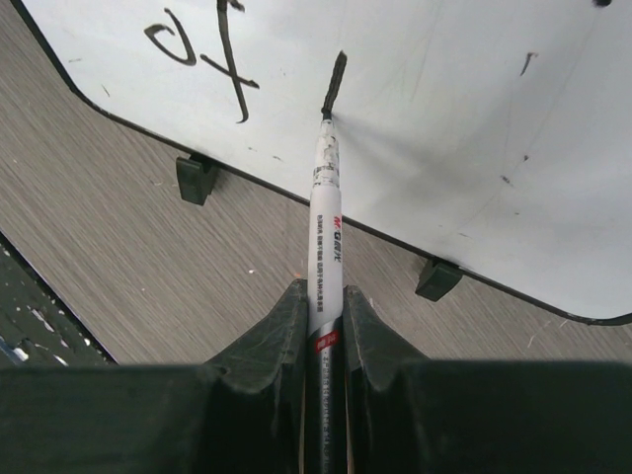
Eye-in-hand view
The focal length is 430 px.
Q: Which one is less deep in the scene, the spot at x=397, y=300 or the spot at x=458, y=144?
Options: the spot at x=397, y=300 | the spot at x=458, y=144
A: the spot at x=458, y=144
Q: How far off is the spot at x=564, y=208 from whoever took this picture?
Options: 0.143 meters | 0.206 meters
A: 0.143 meters
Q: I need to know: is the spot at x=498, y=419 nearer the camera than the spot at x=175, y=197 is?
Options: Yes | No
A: Yes
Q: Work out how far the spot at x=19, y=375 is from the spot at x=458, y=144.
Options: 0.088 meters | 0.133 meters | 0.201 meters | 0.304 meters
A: 0.133 meters
